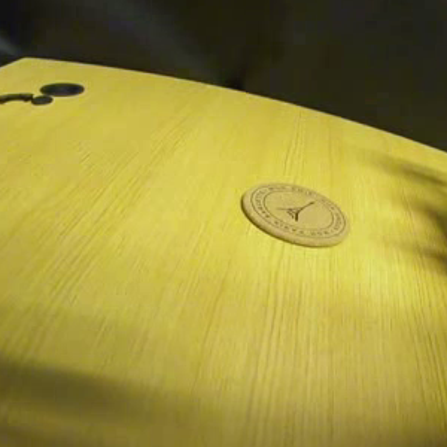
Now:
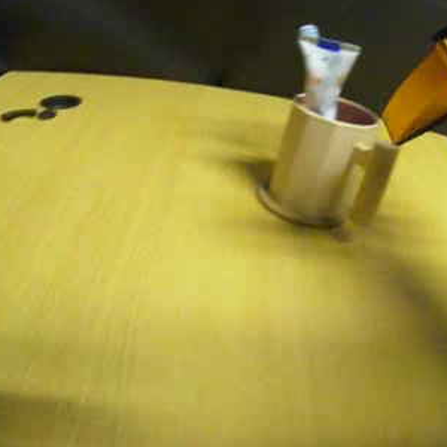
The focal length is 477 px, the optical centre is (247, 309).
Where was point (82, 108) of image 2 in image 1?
[82, 97]
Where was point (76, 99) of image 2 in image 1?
[79, 88]
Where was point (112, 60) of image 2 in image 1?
[127, 53]
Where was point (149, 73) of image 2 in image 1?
[164, 69]
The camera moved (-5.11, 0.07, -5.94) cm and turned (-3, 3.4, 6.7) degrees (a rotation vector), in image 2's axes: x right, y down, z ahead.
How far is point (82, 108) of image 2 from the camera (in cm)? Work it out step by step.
Same point in image 1: (82, 97)
Lens distortion: too large to triangulate
Depth by eye ≈ 52.8 cm
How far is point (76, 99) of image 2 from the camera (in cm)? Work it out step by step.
Same point in image 1: (79, 88)
Lens distortion: too large to triangulate
Depth by eye ≈ 55.0 cm
